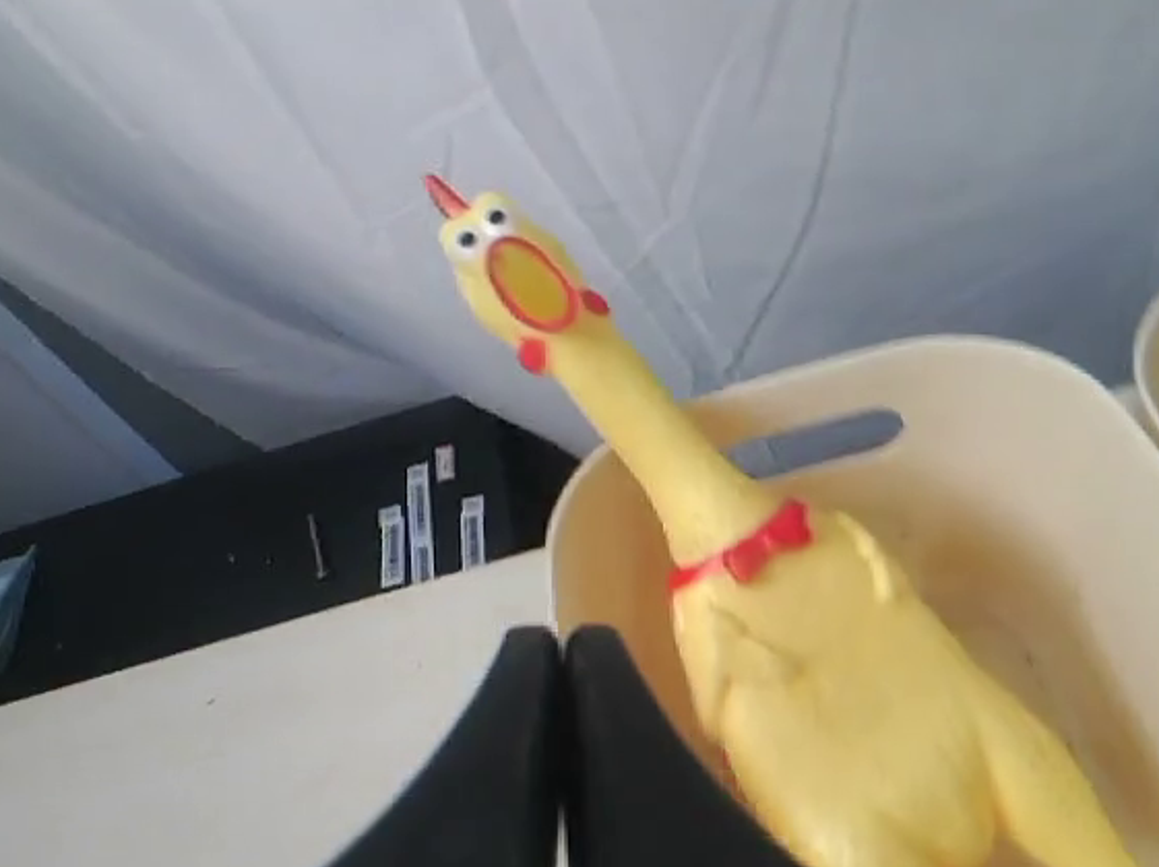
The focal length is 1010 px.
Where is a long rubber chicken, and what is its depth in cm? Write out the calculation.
Pixel: (881, 756)
Opposite edges: (689, 681), (859, 525)
Size in the image = √((859 − 689)² + (681 − 525)²) = 231 px
Physical size ≈ 7.3 cm
Depth = focal length × physical size ÷ size in the image = 1010 × 7.3 ÷ 231 = 31.9 cm
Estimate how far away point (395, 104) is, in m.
0.471
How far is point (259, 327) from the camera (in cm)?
73.1
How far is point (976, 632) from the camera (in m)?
0.406
